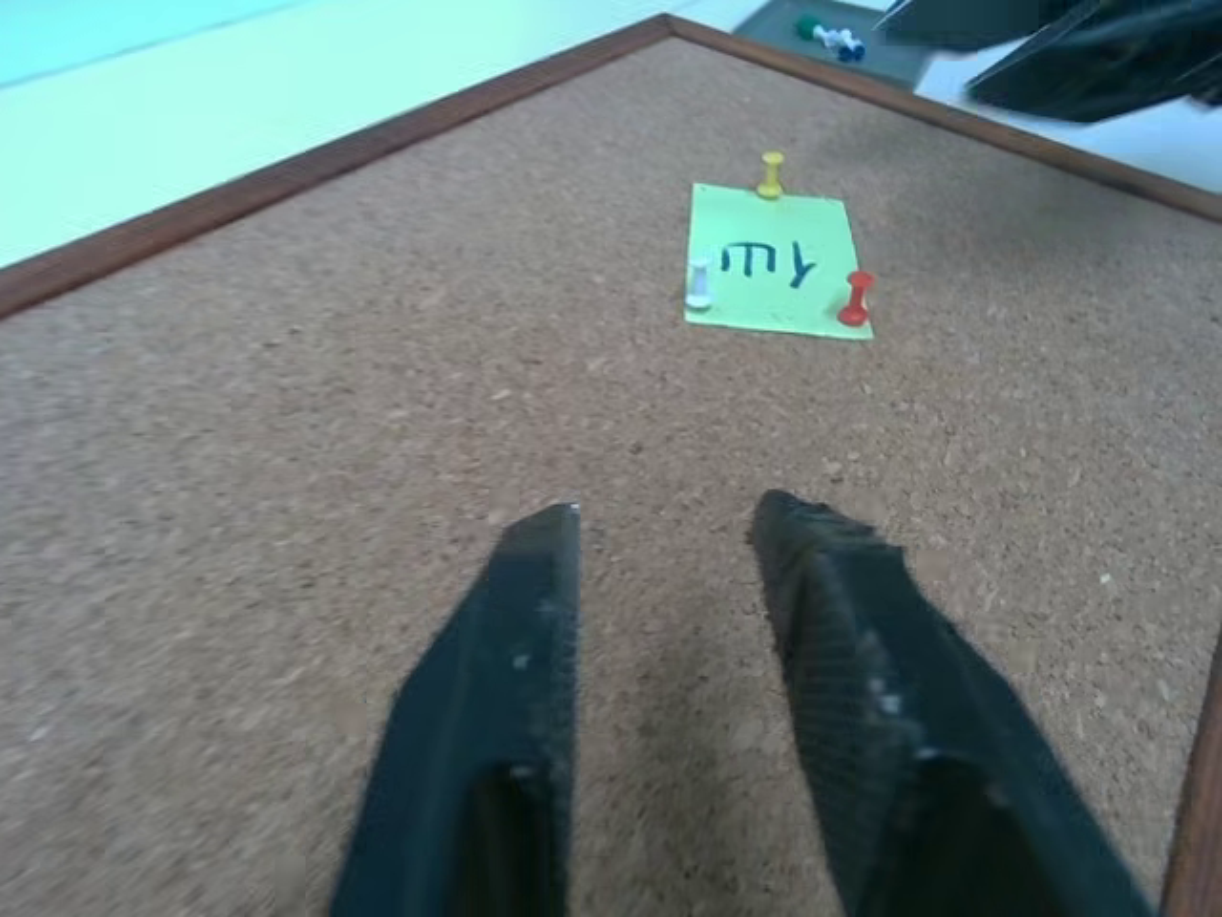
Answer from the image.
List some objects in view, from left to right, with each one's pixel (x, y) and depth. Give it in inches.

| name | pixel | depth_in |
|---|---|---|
| cork board | [251, 469] | 6.2 |
| white push pin | [697, 297] | 7.9 |
| yellow push pin | [770, 188] | 9.7 |
| green sticky note | [783, 264] | 8.6 |
| red push pin | [854, 314] | 7.9 |

